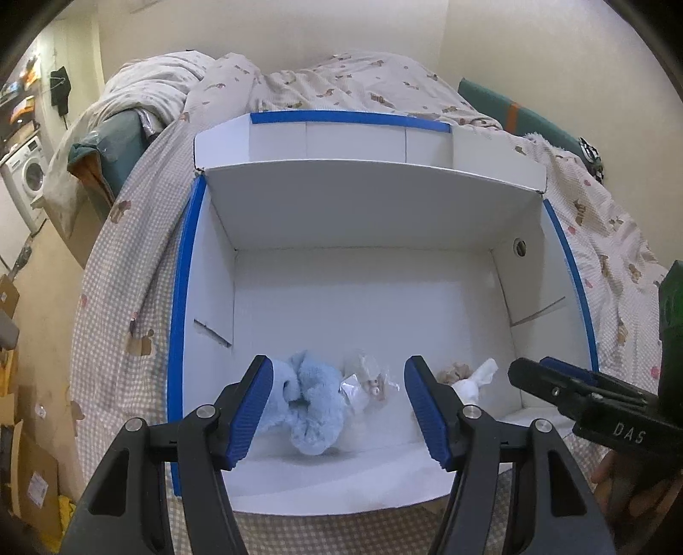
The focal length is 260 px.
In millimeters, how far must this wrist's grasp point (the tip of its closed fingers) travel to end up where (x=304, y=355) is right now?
91

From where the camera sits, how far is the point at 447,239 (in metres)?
0.292

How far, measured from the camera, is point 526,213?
23.6cm

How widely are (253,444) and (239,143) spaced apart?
361 millimetres

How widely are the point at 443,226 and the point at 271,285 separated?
0.198 meters

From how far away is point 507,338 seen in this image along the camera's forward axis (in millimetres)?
275

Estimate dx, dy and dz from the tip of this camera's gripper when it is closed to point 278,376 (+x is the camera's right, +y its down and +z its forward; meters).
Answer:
(-0.046, 0.031, 0.061)

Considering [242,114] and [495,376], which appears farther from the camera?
[242,114]

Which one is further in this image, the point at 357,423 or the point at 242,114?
the point at 242,114

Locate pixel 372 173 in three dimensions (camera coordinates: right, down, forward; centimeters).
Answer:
(2.7, -9.5, 19.6)

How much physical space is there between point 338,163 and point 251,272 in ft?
0.505

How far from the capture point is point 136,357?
0.768 ft

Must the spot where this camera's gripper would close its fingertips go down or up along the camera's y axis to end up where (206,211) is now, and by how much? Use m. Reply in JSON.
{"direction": "up", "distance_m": 0.097}

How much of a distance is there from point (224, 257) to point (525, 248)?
0.337 m

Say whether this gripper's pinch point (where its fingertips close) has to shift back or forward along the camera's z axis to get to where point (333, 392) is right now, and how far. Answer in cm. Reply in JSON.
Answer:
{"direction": "forward", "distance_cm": 6.1}

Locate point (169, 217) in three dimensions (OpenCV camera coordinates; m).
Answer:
(-0.259, -0.112, 0.332)

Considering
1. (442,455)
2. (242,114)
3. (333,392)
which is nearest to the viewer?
(442,455)

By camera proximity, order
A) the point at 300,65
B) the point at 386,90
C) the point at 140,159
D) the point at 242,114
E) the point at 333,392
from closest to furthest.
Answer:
the point at 333,392 < the point at 140,159 < the point at 242,114 < the point at 386,90 < the point at 300,65

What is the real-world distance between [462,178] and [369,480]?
0.829 ft

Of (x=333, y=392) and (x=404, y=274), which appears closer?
(x=333, y=392)

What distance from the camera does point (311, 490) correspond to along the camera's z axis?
130 millimetres

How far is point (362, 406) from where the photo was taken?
0.206m

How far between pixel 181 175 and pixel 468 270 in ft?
1.558

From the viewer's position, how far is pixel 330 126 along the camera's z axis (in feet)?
1.188

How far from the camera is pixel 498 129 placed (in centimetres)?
76.0

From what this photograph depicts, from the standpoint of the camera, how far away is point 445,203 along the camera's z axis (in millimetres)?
233

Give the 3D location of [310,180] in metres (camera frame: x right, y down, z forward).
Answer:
(-0.022, -0.089, 0.198)
